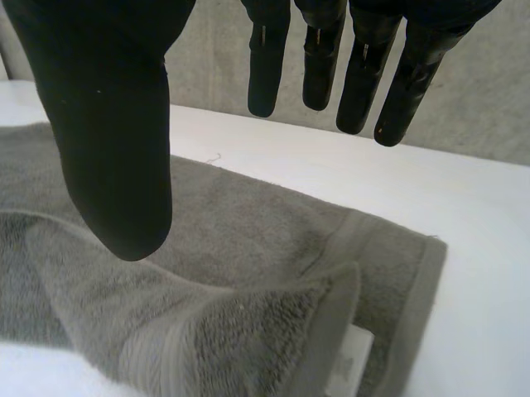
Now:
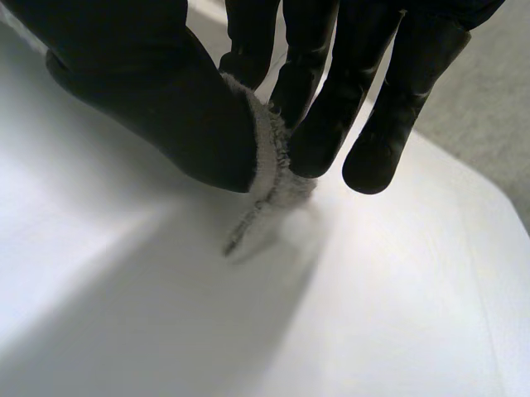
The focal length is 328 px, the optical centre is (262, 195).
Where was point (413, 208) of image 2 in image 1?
[470, 252]
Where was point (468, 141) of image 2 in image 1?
[496, 140]
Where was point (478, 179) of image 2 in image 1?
[524, 173]
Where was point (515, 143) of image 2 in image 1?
out of view
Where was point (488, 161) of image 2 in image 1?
[526, 151]
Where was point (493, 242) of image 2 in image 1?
out of view
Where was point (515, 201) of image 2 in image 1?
out of view
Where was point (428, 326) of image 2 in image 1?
out of view
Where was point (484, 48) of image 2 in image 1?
[470, 56]
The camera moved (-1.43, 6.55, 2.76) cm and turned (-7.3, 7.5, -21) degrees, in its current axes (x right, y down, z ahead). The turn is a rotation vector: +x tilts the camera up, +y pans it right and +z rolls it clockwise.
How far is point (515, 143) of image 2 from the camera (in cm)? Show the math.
Same point in image 1: out of view, so can't triangulate
Estimated depth ≈ 54.7 cm
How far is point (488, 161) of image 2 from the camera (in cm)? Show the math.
Same point in image 1: (526, 151)
Lens distortion: small
Without the rotation = (526, 151) rotated by (7.3, -7.5, 21) degrees = (469, 198)
Parallax in y = 198 - 161 = 37 px
Pixels from centre = 198 - 195 = 3 px
Depth = (focal length * move down - pixels from centre * move ahead) / parallax = (328 * 6.55 - 3 * 2.76) / 37 = (2148.4 - 8.28) / 37 = 2140.12 / 37 = 57.8 cm
